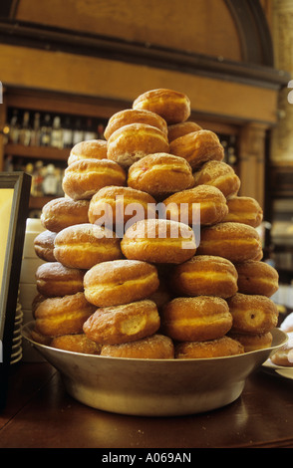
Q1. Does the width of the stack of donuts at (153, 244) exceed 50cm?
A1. No.

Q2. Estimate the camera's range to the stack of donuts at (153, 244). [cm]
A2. 80cm.

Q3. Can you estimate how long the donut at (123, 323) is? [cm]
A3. 9cm.

